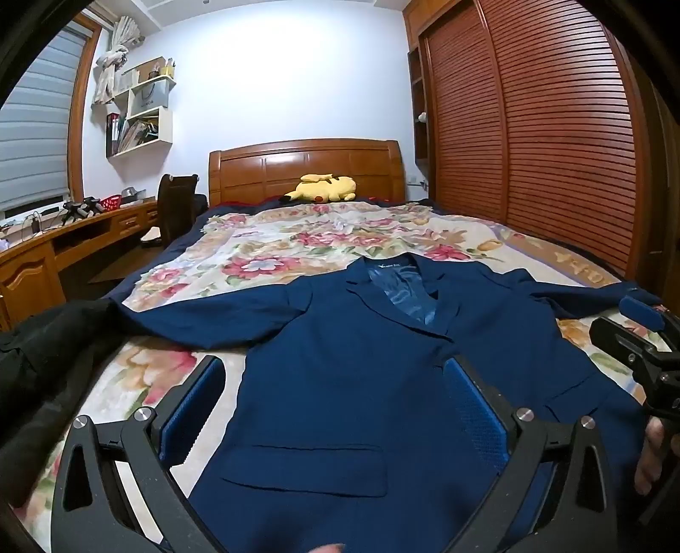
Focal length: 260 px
Operator: Camera distance of the wooden headboard located at 306,166 (inches)? A rough figure will do.
Robot: approx. 65 inches
Operator: Camera-to-yellow plush toy located at 323,187 range (inches)? A rough figure will do.
Robot: approx. 61 inches
Operator: How much depth separates the navy blue suit jacket located at 361,362 from the floral bedspread located at 276,247 (inches)? A rough figure will do.
Robot: approx. 21 inches
